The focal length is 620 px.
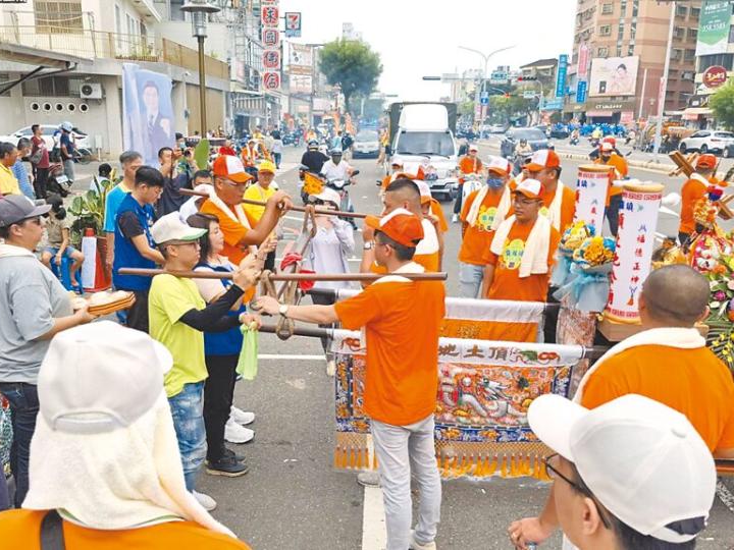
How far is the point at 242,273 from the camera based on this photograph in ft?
10.1

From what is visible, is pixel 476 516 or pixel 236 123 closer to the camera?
pixel 476 516

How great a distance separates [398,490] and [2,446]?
243 cm

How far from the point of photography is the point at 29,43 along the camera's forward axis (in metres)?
23.5

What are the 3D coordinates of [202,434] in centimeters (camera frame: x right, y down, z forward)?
(-91, 89, 341)

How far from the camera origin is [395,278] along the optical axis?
2.95m

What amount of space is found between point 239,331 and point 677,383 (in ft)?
8.05

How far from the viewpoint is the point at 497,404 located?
4.21m

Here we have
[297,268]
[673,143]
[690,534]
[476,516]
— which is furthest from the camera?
[673,143]

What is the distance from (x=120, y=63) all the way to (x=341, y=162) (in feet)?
52.1

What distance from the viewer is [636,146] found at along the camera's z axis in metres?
47.7

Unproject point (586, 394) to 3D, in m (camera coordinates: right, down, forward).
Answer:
(0.88, 0.48, 2.56)

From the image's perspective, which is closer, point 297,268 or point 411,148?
point 297,268

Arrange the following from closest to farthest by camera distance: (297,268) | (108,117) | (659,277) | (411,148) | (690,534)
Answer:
(690,534)
(659,277)
(297,268)
(411,148)
(108,117)

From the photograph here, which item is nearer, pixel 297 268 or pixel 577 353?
pixel 577 353

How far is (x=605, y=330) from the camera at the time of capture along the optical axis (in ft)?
13.6

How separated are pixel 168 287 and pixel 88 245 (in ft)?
15.7

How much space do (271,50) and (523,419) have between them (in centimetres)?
4169

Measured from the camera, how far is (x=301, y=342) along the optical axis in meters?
6.82

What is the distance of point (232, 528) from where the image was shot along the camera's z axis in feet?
12.1

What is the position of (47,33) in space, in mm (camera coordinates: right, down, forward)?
(-13027, -9873, 24615)

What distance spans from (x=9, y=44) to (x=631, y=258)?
13451 mm

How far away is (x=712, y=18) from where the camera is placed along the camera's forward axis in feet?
199
